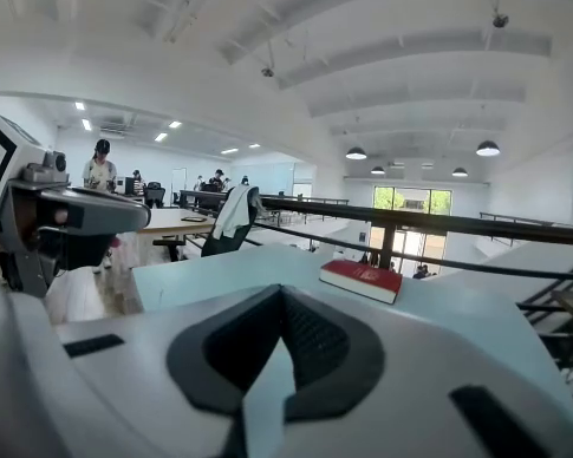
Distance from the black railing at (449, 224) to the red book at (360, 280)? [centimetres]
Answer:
59.3 cm
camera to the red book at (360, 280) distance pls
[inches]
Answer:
22.8 in
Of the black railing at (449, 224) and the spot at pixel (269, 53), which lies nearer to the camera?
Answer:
the black railing at (449, 224)
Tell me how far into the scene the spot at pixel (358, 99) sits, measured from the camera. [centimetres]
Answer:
366.6 cm
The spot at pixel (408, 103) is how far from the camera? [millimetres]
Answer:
3143 mm
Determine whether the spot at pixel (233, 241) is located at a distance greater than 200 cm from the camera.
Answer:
no
